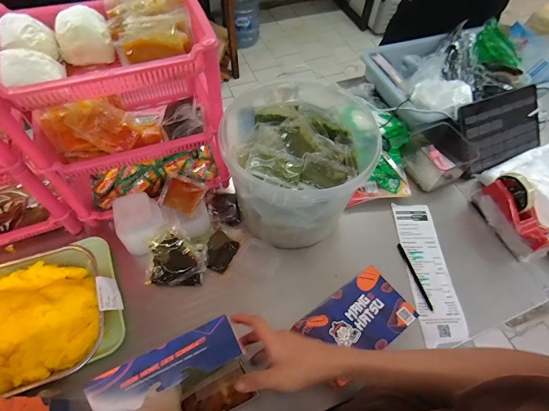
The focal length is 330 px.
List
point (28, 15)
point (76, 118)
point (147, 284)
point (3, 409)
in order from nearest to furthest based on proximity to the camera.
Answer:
point (3, 409) < point (28, 15) < point (76, 118) < point (147, 284)

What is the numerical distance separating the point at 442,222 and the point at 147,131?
2.074 ft

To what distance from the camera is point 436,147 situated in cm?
79.6

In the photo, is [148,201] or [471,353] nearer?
[471,353]

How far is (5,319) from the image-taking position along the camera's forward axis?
491 mm

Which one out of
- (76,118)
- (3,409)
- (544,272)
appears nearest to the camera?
(3,409)

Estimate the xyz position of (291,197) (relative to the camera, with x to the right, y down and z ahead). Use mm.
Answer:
(23, -10, 455)

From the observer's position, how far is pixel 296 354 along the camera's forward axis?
42.8cm

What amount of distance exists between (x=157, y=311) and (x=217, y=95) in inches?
15.10

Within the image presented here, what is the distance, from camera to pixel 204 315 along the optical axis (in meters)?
0.59

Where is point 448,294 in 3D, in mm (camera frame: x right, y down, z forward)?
(324, 167, 614)

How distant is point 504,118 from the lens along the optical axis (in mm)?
786

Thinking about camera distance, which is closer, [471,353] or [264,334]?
[471,353]

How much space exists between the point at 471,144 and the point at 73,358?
2.862ft

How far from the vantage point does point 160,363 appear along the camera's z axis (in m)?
0.39

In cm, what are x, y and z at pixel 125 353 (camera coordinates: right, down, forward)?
(-24.7, 24.6, 54.6)

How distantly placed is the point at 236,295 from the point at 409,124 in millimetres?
579

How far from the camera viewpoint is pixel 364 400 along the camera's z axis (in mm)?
472

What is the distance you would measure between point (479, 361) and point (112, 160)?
1.922ft

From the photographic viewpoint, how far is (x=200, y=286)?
23.86 inches

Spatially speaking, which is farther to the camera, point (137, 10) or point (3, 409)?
point (137, 10)

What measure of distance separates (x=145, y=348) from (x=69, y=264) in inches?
7.92

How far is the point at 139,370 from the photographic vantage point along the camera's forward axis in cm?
38.6
